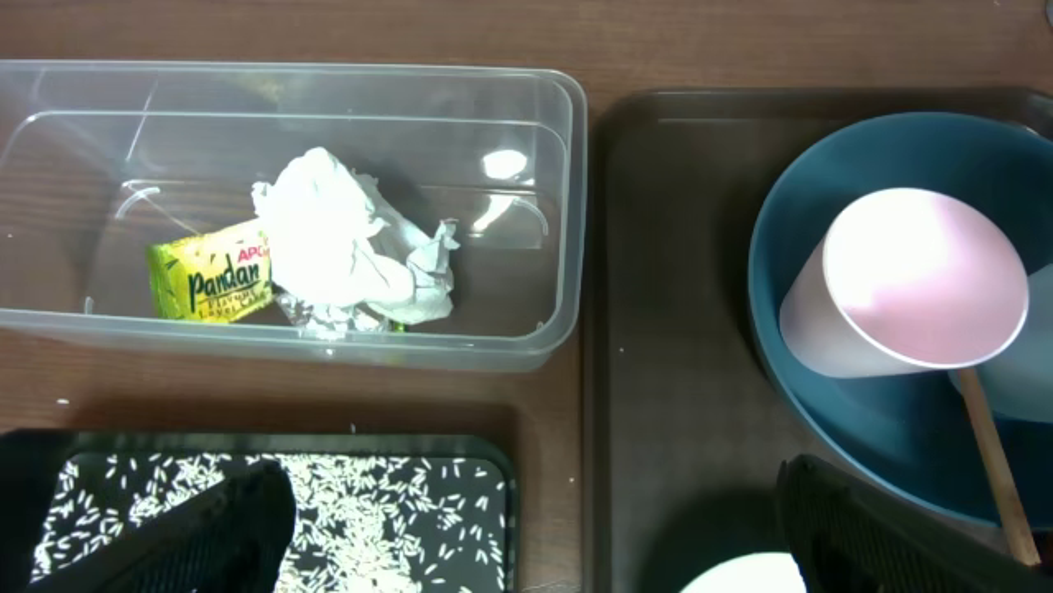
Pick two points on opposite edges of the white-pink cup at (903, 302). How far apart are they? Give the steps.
Actual span ~ 7.6 cm
Edges: (894, 190), (909, 372)
Span in pixels = sqrt((909 - 894)**2 + (372 - 190)**2) = 183 px
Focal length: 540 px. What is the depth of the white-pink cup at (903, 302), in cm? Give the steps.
Depth = focal length * actual span / span in pixels = 540 * 7.6 / 183 = 22.4 cm
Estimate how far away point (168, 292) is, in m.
0.30
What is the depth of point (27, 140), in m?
0.29
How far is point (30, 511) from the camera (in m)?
0.28
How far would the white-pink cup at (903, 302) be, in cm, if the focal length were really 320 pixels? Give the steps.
Depth = focal length * actual span / span in pixels = 320 * 7.6 / 183 = 13.3 cm
